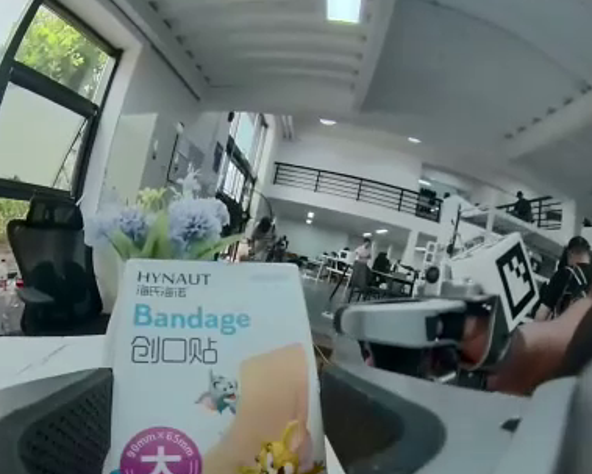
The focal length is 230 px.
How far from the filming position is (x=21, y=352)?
225mm

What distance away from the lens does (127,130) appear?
1473mm

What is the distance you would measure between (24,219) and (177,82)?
2.267 meters

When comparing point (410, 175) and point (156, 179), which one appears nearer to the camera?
point (156, 179)

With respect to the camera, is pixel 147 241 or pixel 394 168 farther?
pixel 394 168

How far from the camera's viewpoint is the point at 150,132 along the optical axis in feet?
4.772

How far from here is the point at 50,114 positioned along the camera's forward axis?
108.0 cm

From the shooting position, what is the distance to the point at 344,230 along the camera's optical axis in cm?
602.5

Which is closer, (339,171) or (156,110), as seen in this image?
(156,110)

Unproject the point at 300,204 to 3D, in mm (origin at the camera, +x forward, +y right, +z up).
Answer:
(5999, 128, 816)

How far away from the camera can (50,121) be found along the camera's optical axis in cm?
109.8

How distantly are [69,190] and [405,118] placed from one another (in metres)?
3.439

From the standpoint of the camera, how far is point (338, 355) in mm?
2422

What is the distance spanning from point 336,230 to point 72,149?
18.043 ft

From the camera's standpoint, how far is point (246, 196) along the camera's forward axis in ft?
16.784

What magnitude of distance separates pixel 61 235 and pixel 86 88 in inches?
60.70

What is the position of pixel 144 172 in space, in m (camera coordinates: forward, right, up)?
(1.451, -1.065, 0.501)

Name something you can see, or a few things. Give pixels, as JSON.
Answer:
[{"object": "small white-and-blue bandage package", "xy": [214, 413]}]
